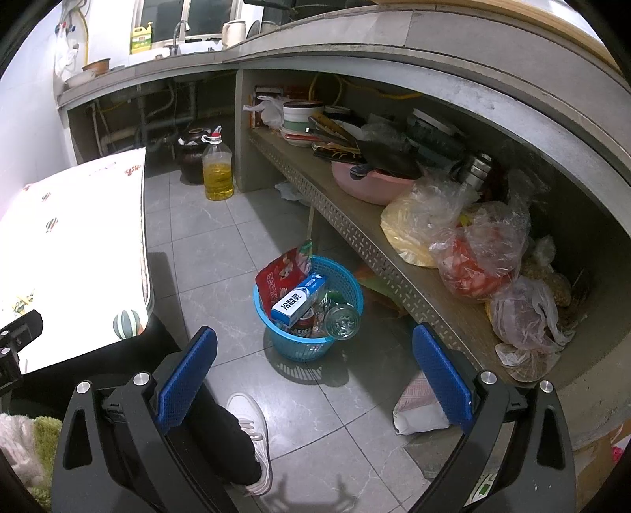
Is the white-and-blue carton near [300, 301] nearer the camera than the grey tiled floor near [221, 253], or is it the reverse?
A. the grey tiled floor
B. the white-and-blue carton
B
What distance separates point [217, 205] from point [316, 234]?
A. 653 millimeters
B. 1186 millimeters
A
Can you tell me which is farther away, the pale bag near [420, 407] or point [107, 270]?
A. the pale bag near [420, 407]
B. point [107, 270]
A
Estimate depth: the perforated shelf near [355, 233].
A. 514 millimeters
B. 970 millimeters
A
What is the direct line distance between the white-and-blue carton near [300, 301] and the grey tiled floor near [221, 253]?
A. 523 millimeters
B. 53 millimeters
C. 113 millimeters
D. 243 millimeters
A
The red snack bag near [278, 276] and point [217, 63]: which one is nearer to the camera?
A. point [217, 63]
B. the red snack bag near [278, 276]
B
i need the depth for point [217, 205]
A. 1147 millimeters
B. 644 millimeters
A
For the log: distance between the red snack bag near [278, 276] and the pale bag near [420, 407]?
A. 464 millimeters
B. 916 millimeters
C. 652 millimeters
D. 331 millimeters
A
